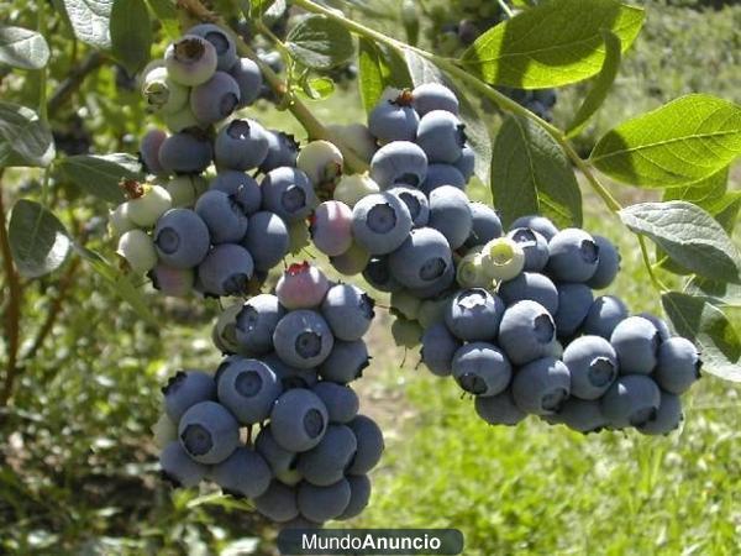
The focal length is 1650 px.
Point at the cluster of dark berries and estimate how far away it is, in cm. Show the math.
Position in the image: (283, 403)
Opposite edges: (256, 507), (320, 272)
Size in the image = sqrt((320 - 256)**2 + (507 - 272)**2) = 244 px
Real size ~ 6.0 cm
Depth = focal length * real size / size in the image = 1650 * 6.0 / 244 = 40.6 cm
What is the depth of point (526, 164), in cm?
49.5
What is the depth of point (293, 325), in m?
0.400
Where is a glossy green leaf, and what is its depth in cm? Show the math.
Position in the image: (36, 239)
Opposite edges: (24, 199), (47, 273)
Size in the image = sqrt((47 - 24)**2 + (273 - 199)**2) = 77 px
Real size ~ 2.3 cm
Depth = focal length * real size / size in the image = 1650 * 2.3 / 77 = 49.3 cm
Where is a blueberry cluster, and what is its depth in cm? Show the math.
Position in the image: (557, 337)
Opposite edges: (458, 290), (678, 394)
Size in the image = sqrt((678 - 458)**2 + (394 - 290)**2) = 243 px
Real size ~ 6.1 cm
Depth = focal length * real size / size in the image = 1650 * 6.1 / 243 = 41.4 cm
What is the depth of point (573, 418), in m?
0.416
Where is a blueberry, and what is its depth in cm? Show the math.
Position in the image: (590, 366)
Opposite edges: (588, 336), (593, 398)
Size in the image = sqrt((593 - 588)**2 + (398 - 336)**2) = 62 px
Real size ~ 1.5 cm
Depth = focal length * real size / size in the image = 1650 * 1.5 / 62 = 39.9 cm
